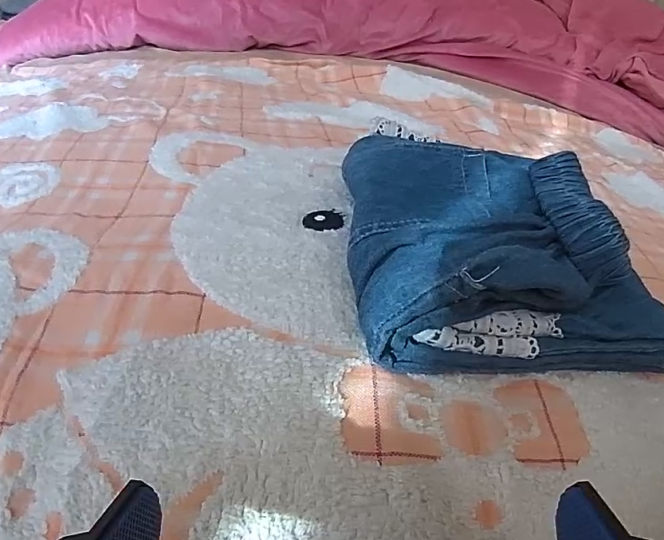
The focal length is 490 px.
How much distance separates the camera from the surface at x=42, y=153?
approx. 371 mm

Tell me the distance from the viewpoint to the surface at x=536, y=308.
approx. 208 mm

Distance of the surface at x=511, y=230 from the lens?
approx. 217 mm

